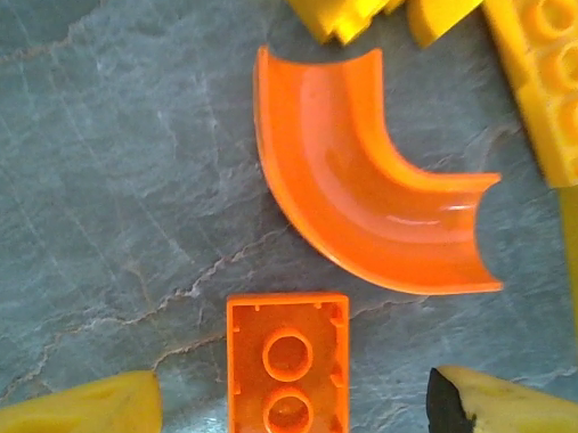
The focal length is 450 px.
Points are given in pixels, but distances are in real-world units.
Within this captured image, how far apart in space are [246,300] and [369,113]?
2.25 inches

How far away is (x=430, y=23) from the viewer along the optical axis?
12.3cm

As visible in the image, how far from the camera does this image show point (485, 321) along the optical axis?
5.44 inches

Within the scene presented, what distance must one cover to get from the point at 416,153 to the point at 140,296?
0.09 meters

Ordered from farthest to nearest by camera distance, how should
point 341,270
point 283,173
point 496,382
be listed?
point 341,270, point 283,173, point 496,382

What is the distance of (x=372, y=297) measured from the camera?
0.13 metres

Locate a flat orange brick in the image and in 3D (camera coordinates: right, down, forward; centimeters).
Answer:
(287, 407), at (0.0, 5.1, 11.9)

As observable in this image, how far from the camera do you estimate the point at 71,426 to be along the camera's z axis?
6.8 centimetres

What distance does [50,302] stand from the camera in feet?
0.39

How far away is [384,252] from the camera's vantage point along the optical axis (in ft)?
0.39

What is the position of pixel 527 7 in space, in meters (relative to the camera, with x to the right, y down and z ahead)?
(0.069, -0.060, 0.129)

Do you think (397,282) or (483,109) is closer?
(397,282)

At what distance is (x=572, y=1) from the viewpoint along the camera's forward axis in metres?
0.13

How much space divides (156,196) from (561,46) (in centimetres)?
12.3

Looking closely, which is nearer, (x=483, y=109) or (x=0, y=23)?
(x=0, y=23)

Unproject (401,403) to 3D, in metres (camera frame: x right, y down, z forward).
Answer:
(0.034, 0.057, 0.134)

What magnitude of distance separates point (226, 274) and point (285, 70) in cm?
5.7

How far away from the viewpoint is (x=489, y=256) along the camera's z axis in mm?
139
